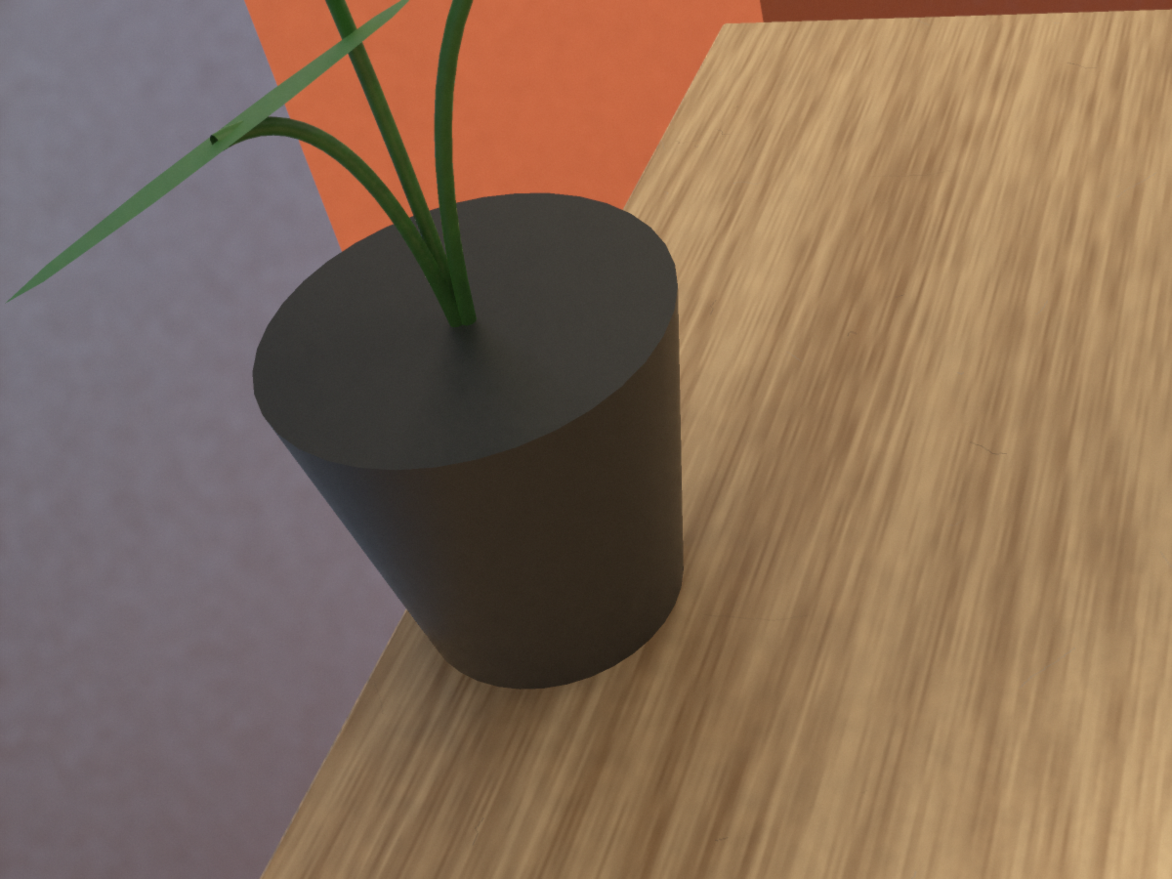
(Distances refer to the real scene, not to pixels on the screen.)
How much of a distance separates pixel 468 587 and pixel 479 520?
0.095 feet

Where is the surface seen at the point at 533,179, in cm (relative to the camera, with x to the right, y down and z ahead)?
(-6.7, -33.5, 207.7)

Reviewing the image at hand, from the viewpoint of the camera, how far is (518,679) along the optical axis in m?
0.43

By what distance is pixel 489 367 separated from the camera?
0.38 metres

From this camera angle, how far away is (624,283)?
1.297 ft

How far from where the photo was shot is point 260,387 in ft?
1.30

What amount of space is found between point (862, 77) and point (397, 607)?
46.9 cm

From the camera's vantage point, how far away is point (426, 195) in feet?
6.91

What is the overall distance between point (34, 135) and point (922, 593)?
1.390 ft

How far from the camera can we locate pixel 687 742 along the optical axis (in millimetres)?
410

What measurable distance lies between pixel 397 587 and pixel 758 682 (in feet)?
0.32

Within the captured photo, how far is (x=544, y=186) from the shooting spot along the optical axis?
2.06 metres

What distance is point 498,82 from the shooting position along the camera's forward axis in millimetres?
2293

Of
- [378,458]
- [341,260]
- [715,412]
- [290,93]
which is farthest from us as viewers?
[715,412]

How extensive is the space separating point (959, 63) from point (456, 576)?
340mm

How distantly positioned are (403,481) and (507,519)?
0.088 feet

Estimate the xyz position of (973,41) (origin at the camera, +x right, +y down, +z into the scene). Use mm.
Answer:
(152, -156, 634)

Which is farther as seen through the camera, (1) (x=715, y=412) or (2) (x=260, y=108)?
(1) (x=715, y=412)

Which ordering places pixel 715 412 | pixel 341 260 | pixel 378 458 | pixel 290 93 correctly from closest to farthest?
pixel 290 93
pixel 378 458
pixel 341 260
pixel 715 412

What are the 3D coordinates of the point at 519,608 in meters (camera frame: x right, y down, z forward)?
(-0.017, 0.042, 0.404)

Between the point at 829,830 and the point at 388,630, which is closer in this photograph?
the point at 829,830

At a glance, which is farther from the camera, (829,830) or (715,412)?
(715,412)

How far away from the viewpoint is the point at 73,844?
2.338 feet
